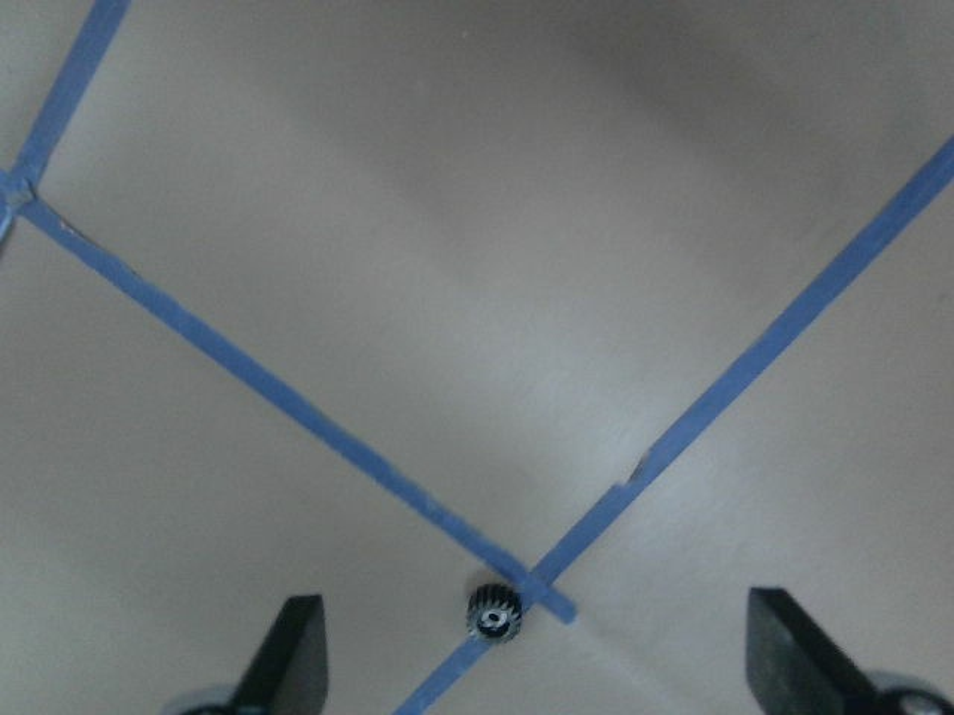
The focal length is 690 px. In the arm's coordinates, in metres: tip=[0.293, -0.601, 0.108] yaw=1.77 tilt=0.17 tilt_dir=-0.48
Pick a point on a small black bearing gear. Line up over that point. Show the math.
Small black bearing gear: pixel (495, 609)
Spot straight below the gripper: (540, 443)
Gap right in the picture ≈ -0.019 m
Gap up in the picture ≈ -0.072 m
Picture right, in the arm's axes = (cos(yaw), sin(yaw)) = (cos(1.77), sin(1.77)) = (-0.198, 0.980)
Picture up, in the arm's axes = (-sin(yaw), cos(yaw)) = (-0.980, -0.198)
Move = gap right * picture right + gap up * picture up = -0.019 * (-0.198, 0.980) + (-0.072) * (-0.980, -0.198) = (0.074, -0.004) m
Target = tip + move = (0.293, -0.601) + (0.074, -0.004) = (0.367, -0.605) m
Length of the move = sqrt(0.074^2 + (-0.004)^2) = 0.074 m
Lined up already (within 0.02 m)? 0.074 >= 0.02, so no
